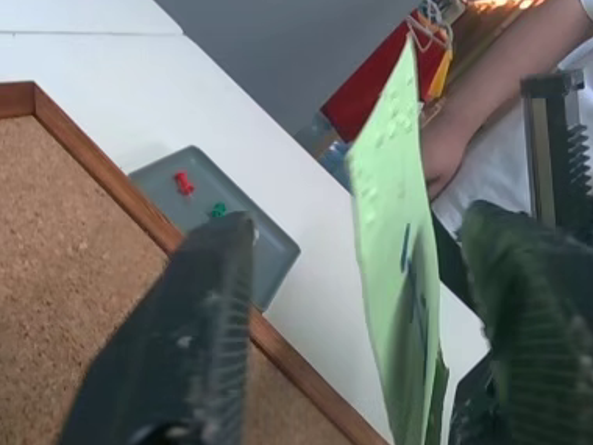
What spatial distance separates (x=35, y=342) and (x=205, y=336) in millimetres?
129

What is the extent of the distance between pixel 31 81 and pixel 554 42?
2.147ft

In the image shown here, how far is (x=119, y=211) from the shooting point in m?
0.259

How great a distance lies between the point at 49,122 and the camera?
26.4cm

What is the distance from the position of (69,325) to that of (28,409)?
35 mm

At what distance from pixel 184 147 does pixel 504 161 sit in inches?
19.58

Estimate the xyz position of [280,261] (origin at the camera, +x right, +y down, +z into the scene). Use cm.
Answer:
(-0.9, 2.2, 36.0)

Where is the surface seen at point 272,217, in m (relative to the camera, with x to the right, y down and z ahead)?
(-0.016, -0.003, 0.409)

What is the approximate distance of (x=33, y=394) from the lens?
16.7 centimetres

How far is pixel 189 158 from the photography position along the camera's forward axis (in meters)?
0.371

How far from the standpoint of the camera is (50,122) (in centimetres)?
26.5

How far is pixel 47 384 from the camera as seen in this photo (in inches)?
6.79

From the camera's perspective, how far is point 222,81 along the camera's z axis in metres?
0.569

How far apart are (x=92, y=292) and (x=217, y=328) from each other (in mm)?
152

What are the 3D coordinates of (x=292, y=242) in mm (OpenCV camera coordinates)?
(-2, 13, 387)

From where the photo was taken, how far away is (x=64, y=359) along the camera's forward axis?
183 millimetres

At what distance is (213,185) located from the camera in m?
0.372
